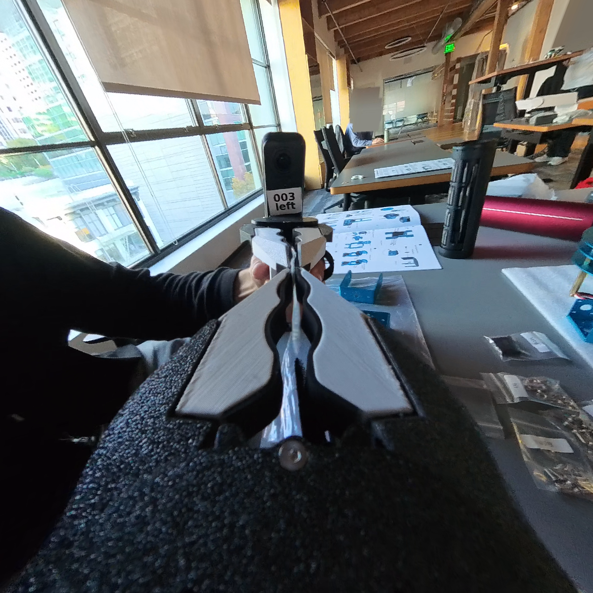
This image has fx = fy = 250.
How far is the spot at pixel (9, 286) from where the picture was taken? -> approximately 267 millimetres
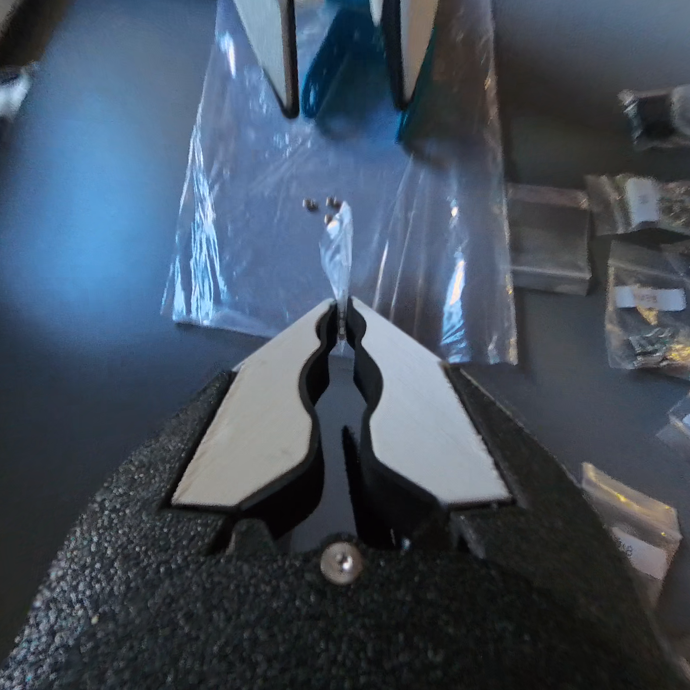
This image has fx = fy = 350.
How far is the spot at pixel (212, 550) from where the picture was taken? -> approximately 58 millimetres
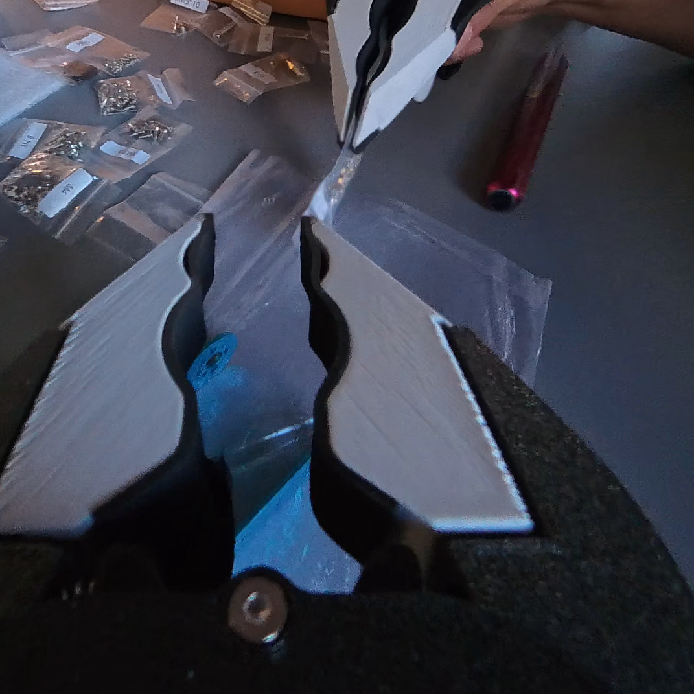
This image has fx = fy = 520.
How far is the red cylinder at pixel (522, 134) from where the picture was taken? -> approximately 310 millimetres
